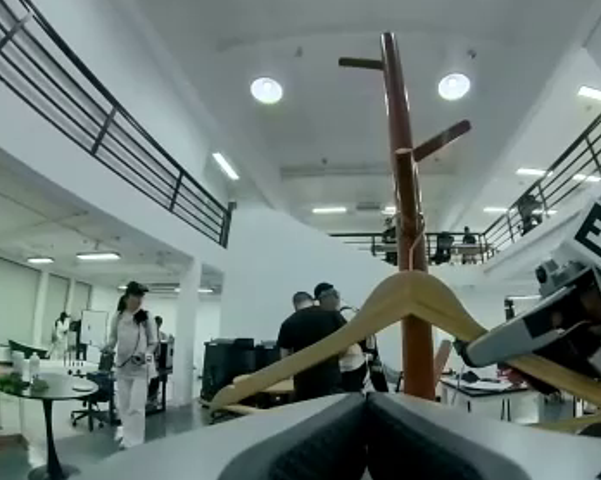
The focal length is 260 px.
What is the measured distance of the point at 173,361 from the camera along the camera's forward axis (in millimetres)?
4289

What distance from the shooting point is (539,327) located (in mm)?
150

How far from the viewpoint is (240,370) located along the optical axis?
397.1cm

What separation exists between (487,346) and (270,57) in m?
5.223

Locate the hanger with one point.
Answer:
(318, 353)

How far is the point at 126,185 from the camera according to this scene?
11.463 ft

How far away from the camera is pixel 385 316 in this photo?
235mm

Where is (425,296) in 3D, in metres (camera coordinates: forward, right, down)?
(0.223, 0.117, 0.053)

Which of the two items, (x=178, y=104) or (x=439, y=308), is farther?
(x=178, y=104)

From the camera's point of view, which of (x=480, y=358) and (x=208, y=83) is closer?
(x=480, y=358)

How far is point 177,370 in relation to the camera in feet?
13.898

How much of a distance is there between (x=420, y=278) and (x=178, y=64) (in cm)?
557.4

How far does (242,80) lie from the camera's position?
458.6 centimetres

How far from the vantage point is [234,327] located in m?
4.952

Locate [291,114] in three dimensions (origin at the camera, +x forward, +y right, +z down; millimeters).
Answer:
(5155, -258, -2521)

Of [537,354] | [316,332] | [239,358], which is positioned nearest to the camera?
[537,354]

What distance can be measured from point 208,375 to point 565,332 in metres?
4.906
